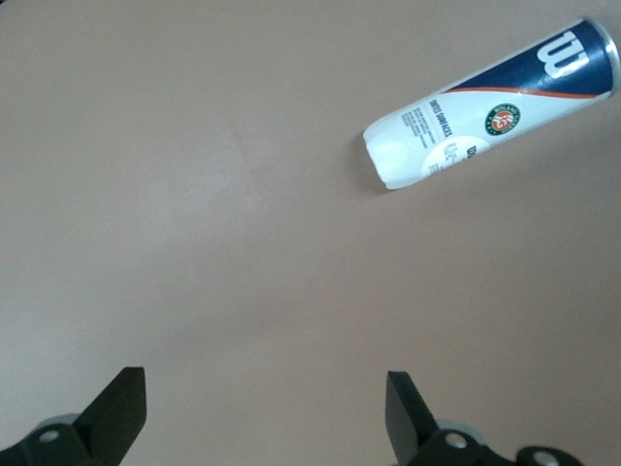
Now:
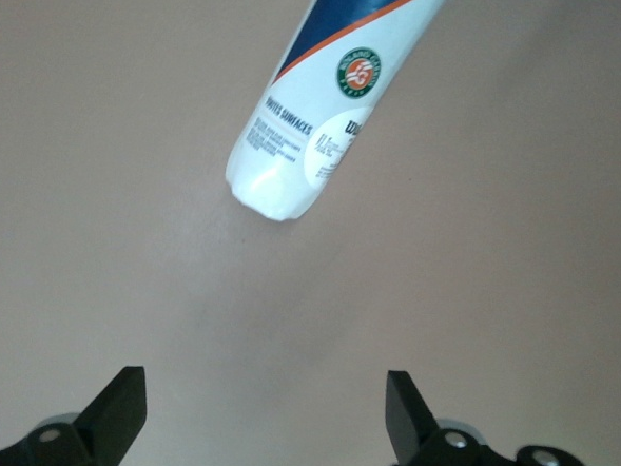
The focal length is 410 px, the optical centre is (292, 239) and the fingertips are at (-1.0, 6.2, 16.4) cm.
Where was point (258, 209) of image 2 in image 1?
[376, 165]
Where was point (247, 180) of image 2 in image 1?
[384, 141]
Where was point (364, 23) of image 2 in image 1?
[525, 92]
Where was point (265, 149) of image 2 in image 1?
[412, 129]
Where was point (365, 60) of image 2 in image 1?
[511, 114]
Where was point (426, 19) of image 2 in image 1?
[560, 114]
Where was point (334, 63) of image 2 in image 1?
[492, 105]
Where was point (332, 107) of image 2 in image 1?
[472, 129]
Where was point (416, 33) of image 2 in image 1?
[549, 119]
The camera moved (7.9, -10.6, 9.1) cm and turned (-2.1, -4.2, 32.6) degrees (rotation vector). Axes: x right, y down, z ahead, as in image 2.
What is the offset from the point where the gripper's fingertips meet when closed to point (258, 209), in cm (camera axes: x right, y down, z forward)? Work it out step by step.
Same point in image 1: (376, 165)
Lens distortion: small
With the camera's turn undone = (376, 165) rotated by (2.1, 4.2, -32.6) degrees = (348, 106)
Shift in y = 106 − 209 = -103 px
Pixels from centre = 106 − 239 = -133 px
Depth = (focal length × move down − pixels from centre × move ahead) / shift = (410 × (-10.6) − (-133) × 9.1) / (-103) = (-4346 − (-1210.3)) / (-103) = -3135.7 / (-103) = 30.4 cm
Right of the camera = (x − centre x) × depth / focal length = (258 − 292) × 30.4 / 410 = -2.5 cm
Down from the camera = (y − centre y) × depth / focal length = (209 − 239) × 30.4 / 410 = -2.2 cm
Offset = (right, down, depth) − fingertips = (-2.5, -2.2, 30.4) − (-1.0, 6.2, 16.4) = (-1.5, -8.4, 14.0) cm
Between the fingers? no
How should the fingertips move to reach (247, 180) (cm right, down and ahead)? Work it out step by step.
Same point in image 1: (384, 141)
Lens distortion: small
With the camera's turn undone = (384, 141) rotated by (2.1, 4.2, -32.6) degrees = (342, 81)
Shift in y = 81 − 180 = -99 px
Pixels from centre = 81 − 239 = -158 px
Depth = (focal length × move down − pixels from centre × move ahead) / shift = (410 × (-10.6) − (-158) × 9.1) / (-99) = (-4346 − (-1437.8)) / (-99) = -2908.2 / (-99) = 29.4 cm
Right of the camera = (x − centre x) × depth / focal length = (247 − 292) × 29.4 / 410 = -3.2 cm
Down from the camera = (y − centre y) × depth / focal length = (180 − 239) × 29.4 / 410 = -4.2 cm
Offset = (right, down, depth) − fingertips = (-3.2, -4.2, 29.4) − (-1.0, 6.2, 16.4) = (-2.2, -10.4, 13.0) cm
Between the fingers? no
